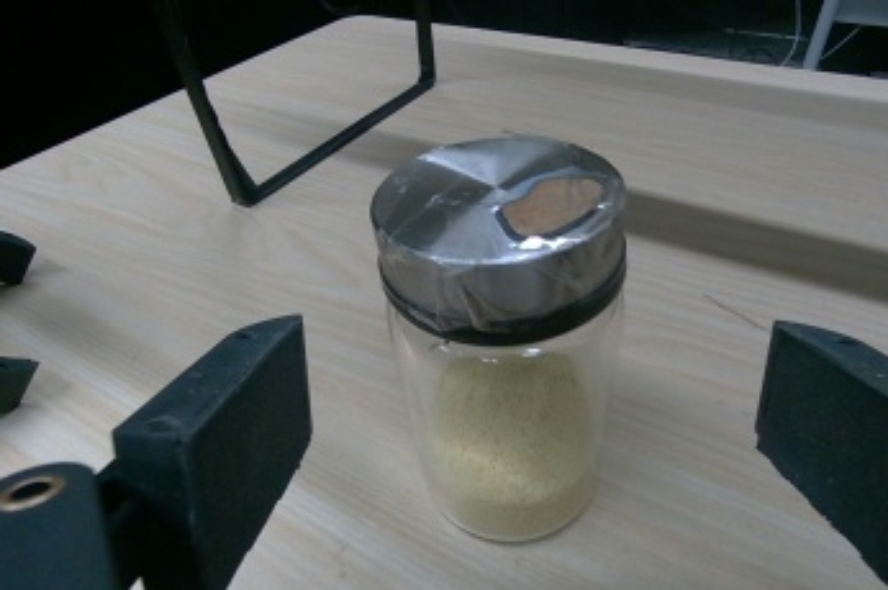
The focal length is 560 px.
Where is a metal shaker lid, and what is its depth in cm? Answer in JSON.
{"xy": [496, 211], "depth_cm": 11.0}
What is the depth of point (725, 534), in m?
0.169
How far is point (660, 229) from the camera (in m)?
0.286
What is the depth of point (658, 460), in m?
0.189
